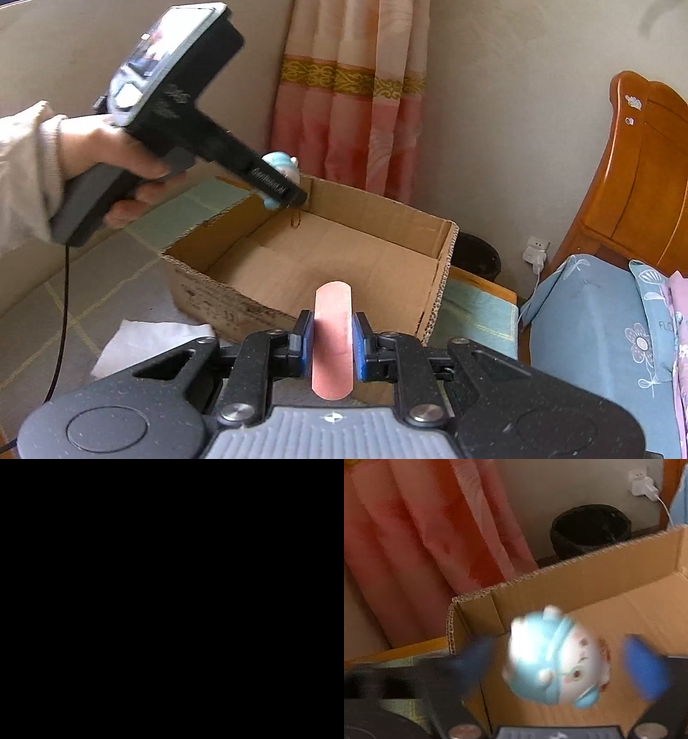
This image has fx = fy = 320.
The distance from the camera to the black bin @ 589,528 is 1.041 m.
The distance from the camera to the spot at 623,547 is 0.283 m.
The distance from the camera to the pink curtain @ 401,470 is 0.451 m.
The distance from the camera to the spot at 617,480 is 1.010 m.
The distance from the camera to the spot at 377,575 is 0.538 m.
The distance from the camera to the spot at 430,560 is 0.555 m.
